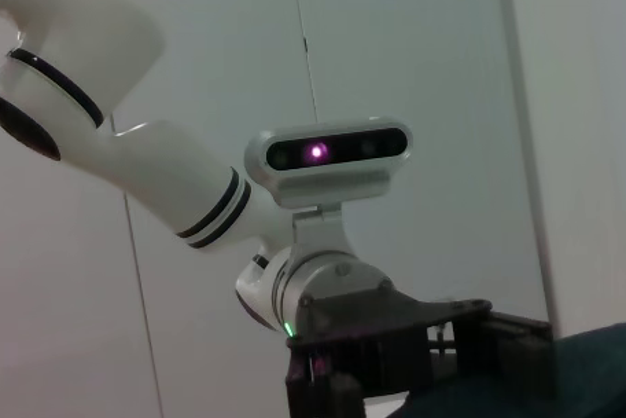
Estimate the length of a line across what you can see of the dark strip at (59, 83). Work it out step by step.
True size ≈ 6.6 cm
Edges: (15, 48), (103, 118)
Size in pixels = √((103 − 15)² + (118 − 48)²) = 112 px
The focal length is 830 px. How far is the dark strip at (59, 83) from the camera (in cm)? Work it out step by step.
Distance from the camera = focal length × true size ÷ size in pixels = 830 × 6.6 ÷ 112 = 48.9 cm
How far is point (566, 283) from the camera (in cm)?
123.3
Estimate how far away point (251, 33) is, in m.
1.226
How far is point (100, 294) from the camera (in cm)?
128.2
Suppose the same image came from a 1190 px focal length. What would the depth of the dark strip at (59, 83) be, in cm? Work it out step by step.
Distance from the camera = focal length × true size ÷ size in pixels = 1190 × 6.6 ÷ 112 = 70.1 cm
